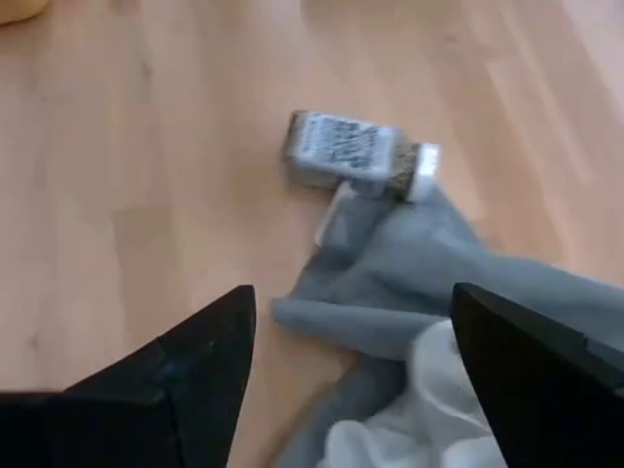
Question: How far away does the grey cloth at (427, 255) sit from the point where this was shot in inches? Number only.
Answer: 9.7

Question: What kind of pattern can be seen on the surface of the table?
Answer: It has a wood-grain pattern of planks in slightly different tan shades.

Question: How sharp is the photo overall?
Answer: The photo is blurry, with soft edges and no readable fine detail.

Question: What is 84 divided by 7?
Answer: 12

Question: I'd like to know the distance between the grey cloth at (427, 255) and the spot at pixel (70, 47). (in inches) Number only.
Answer: 13.9

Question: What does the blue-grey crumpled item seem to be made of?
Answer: Fabric

